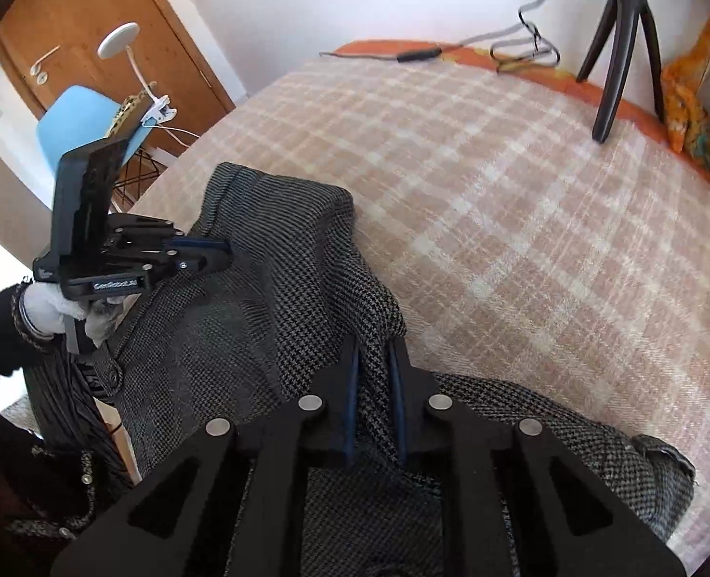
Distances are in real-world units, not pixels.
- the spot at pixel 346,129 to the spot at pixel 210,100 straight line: 60.9 inches
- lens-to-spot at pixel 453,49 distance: 12.7 inches
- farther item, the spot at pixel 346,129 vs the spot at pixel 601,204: The spot at pixel 346,129
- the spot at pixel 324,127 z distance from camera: 11.4 inches
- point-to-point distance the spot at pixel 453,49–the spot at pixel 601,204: 13.8 inches
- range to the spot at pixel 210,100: 49.9 inches
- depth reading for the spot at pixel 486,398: 4.6 inches
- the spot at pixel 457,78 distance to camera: 10.4 inches
